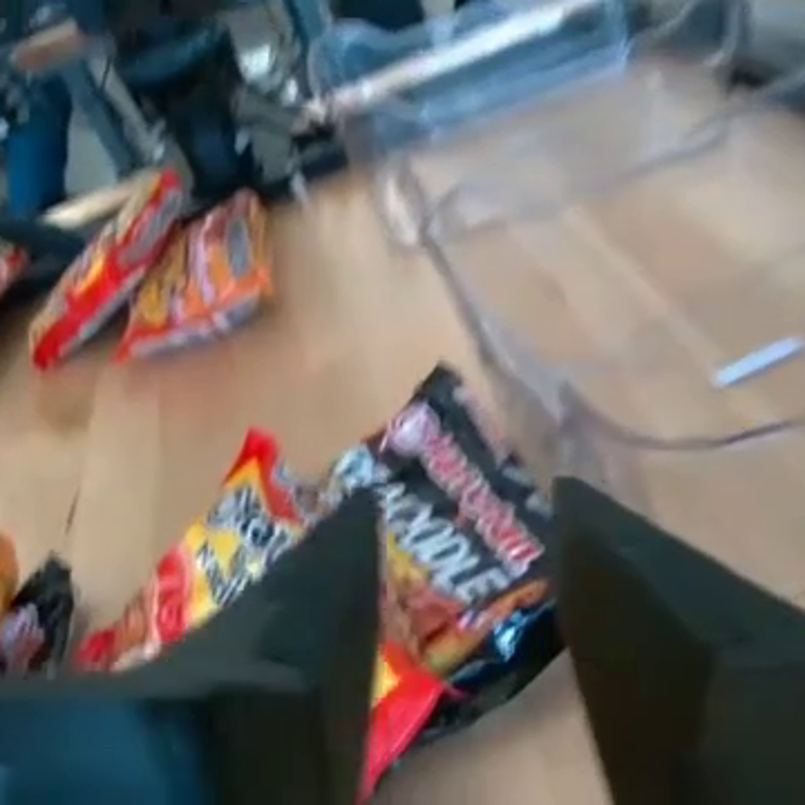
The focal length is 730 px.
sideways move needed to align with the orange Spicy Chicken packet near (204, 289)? Left 12.5 cm.
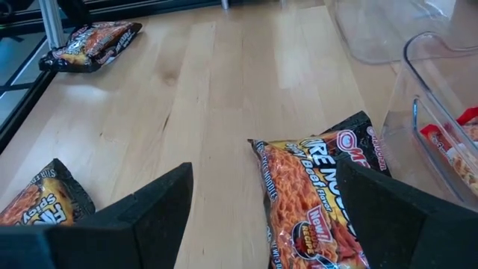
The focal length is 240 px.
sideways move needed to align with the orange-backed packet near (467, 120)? Right 18.8 cm.
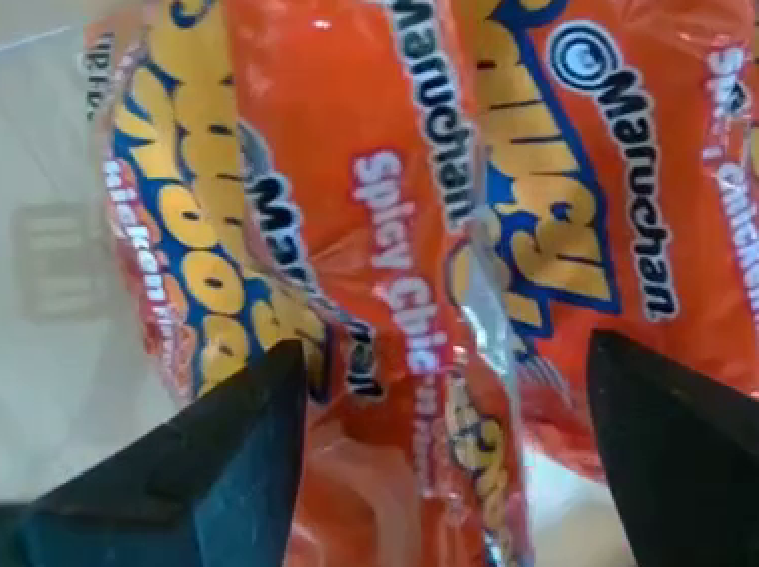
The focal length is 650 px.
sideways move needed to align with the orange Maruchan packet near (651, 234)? Right 3.1 cm.
